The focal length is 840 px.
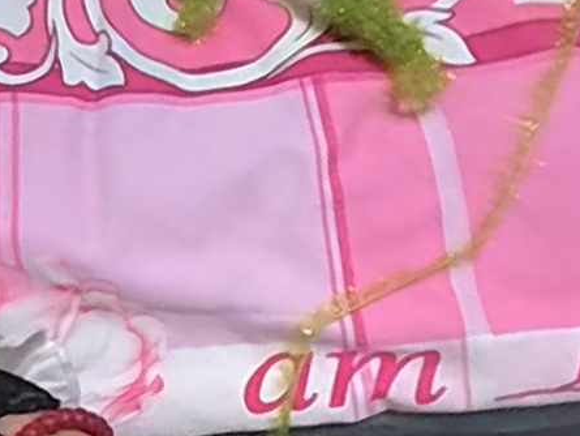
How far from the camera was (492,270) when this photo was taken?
0.35 meters

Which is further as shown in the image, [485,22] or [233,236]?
[485,22]

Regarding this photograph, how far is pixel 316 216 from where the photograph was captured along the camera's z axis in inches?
13.46

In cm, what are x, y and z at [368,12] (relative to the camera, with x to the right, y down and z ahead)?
(3.2, -8.6, 35.4)

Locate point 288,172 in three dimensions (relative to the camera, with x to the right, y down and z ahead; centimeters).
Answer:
(-0.1, -1.8, 34.2)

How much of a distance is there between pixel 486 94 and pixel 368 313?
0.10 m

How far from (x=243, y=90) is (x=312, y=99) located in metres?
0.03

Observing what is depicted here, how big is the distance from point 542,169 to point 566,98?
32mm

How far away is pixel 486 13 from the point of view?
0.38 meters

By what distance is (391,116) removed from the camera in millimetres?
359

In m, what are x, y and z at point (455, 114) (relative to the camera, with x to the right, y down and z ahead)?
(0.067, -0.043, 0.353)

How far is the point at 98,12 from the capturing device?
360 mm

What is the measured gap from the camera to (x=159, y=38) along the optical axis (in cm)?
36.1

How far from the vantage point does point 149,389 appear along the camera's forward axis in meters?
0.34

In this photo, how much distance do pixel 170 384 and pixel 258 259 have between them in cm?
6.2

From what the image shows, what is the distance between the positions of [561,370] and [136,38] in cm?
22.1

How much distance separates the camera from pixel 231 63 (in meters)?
0.36

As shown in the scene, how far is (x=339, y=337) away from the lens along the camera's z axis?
1.117 feet

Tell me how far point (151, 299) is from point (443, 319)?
4.55 inches

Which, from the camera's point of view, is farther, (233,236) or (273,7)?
(273,7)
